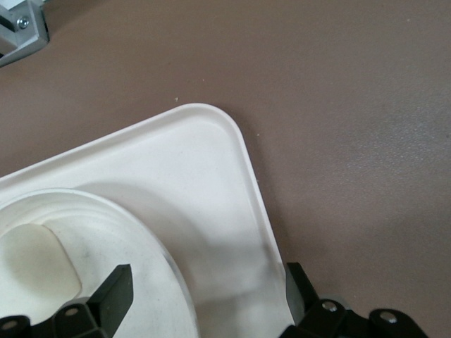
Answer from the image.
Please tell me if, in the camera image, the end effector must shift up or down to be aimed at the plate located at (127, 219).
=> Up.
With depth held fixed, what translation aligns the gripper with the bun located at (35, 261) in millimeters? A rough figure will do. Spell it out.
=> One hundred ten millimetres left; one millimetre up.
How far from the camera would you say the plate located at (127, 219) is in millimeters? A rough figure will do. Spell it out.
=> One hundred seventy millimetres.
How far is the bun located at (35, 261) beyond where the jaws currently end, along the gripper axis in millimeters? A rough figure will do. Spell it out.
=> Seven millimetres.
